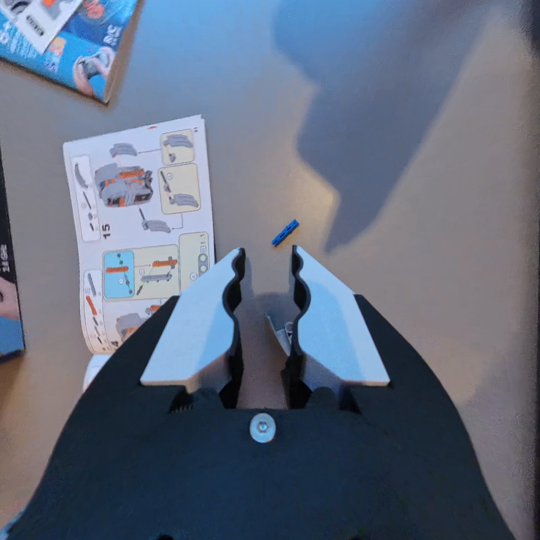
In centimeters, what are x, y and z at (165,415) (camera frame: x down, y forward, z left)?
(3.6, 5.6, 2.6)

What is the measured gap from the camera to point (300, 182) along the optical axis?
16.6cm

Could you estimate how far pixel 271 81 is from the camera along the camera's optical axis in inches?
6.43

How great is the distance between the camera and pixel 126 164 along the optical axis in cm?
18.4

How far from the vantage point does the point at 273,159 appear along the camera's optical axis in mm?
168

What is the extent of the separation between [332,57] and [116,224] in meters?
0.205

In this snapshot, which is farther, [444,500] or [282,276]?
[282,276]

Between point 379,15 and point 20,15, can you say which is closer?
point 379,15

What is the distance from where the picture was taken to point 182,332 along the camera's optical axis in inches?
3.07

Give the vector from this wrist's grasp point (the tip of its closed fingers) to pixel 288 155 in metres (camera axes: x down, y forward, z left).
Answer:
(-0.070, 0.013, -0.014)

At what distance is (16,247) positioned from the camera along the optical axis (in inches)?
8.22

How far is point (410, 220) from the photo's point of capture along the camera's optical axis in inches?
6.19

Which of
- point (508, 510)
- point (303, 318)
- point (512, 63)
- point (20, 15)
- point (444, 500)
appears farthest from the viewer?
point (20, 15)

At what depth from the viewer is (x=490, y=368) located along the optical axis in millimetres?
157

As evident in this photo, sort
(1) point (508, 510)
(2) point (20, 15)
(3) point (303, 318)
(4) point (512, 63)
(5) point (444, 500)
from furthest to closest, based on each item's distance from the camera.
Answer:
1. (2) point (20, 15)
2. (1) point (508, 510)
3. (4) point (512, 63)
4. (3) point (303, 318)
5. (5) point (444, 500)

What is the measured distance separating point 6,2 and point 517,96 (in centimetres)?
38.7

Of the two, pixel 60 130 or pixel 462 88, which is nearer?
pixel 462 88

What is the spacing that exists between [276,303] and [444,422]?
128mm

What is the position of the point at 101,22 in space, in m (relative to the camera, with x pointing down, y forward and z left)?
(-0.191, 0.175, 0.130)

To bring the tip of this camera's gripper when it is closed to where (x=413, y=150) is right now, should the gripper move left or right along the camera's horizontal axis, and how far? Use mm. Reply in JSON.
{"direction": "right", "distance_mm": 98}

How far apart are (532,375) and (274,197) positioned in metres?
0.215

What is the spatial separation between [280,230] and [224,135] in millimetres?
83

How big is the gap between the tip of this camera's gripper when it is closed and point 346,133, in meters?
0.098

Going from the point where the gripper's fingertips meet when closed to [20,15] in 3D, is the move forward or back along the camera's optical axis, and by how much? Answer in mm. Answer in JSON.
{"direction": "forward", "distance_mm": 30}

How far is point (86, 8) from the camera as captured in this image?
176 millimetres

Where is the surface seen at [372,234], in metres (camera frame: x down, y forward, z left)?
(-0.025, 0.162, -0.073)

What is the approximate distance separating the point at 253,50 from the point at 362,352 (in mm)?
210
